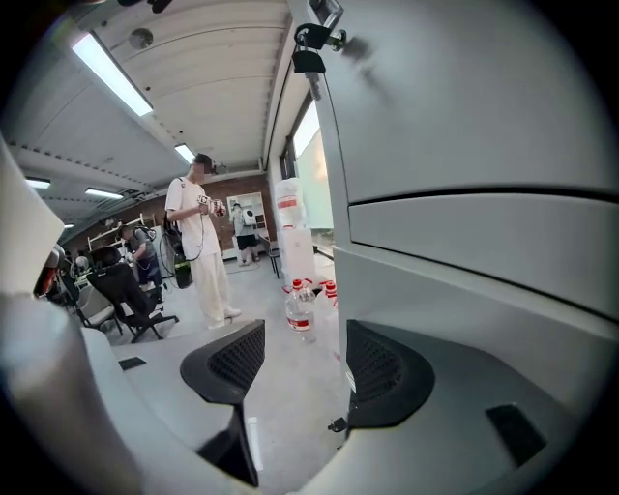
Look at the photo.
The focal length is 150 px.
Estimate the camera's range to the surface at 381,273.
~8.6 cm

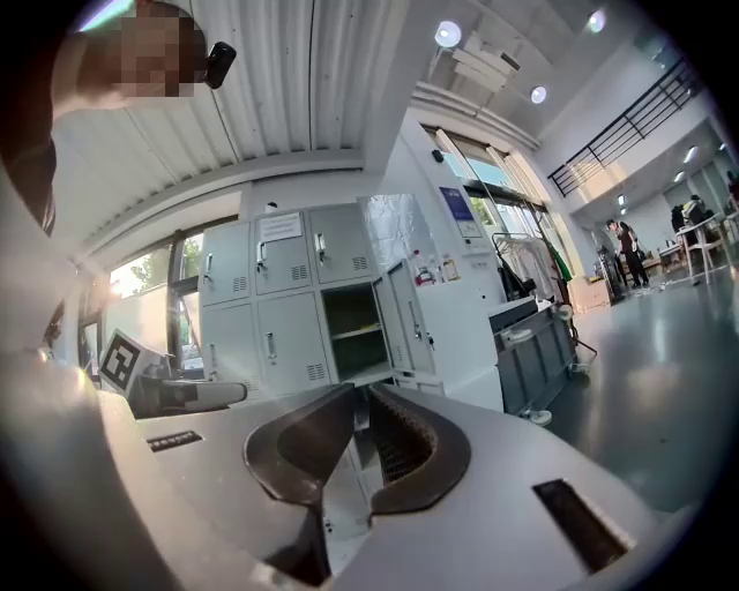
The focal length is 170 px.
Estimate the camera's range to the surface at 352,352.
~105.6 cm

